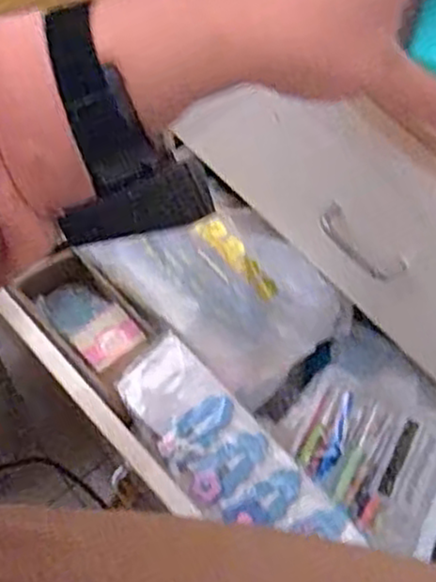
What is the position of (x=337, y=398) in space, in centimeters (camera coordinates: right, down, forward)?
(9.7, 8.8, 58.4)

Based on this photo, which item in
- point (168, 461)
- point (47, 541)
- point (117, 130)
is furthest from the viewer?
point (168, 461)

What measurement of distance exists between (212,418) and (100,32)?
1.095 ft

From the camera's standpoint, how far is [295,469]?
0.55 metres

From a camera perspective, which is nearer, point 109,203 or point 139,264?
point 109,203

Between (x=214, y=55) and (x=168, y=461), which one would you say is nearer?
(x=214, y=55)

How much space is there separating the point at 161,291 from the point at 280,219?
126 mm

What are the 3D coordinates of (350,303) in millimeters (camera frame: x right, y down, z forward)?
(114, 11, 626)

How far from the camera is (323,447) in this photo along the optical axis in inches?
22.42

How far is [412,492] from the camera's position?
544mm

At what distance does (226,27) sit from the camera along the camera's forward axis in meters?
0.32

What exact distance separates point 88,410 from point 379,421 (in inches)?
8.84

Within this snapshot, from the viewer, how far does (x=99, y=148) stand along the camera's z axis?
0.33 m

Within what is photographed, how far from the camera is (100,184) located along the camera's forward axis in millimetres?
344

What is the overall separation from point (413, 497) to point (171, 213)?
31.7cm

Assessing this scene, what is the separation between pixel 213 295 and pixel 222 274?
19mm

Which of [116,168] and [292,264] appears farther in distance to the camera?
[292,264]

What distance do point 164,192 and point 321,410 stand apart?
292 mm

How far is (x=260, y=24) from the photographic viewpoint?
32.3 cm

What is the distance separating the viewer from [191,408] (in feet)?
1.89

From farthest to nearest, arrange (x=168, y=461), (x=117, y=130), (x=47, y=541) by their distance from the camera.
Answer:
(x=168, y=461), (x=47, y=541), (x=117, y=130)

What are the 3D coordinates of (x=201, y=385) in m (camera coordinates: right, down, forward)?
(-0.013, 0.077, 0.584)

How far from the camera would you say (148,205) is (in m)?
0.36
